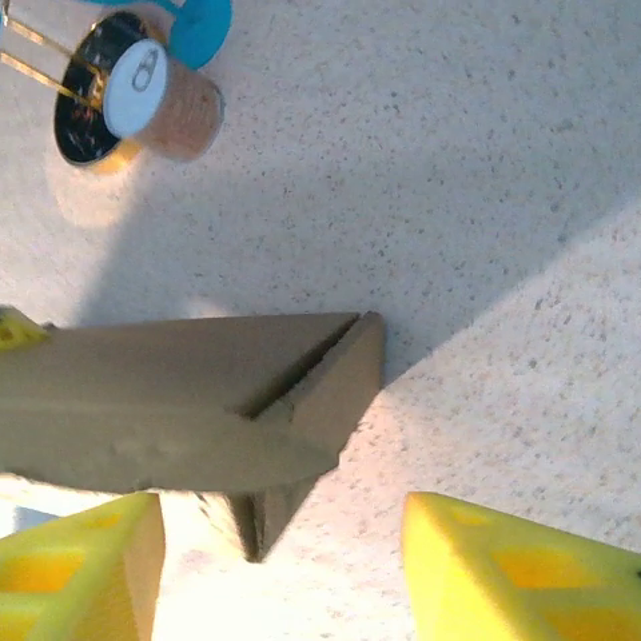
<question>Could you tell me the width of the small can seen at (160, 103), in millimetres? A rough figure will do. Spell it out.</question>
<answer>Sixty-seven millimetres.</answer>
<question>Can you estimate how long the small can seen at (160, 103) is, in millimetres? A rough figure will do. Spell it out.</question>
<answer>Ninety-six millimetres.</answer>
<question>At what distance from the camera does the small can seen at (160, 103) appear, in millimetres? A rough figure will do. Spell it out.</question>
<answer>Three hundred eighty-four millimetres.</answer>
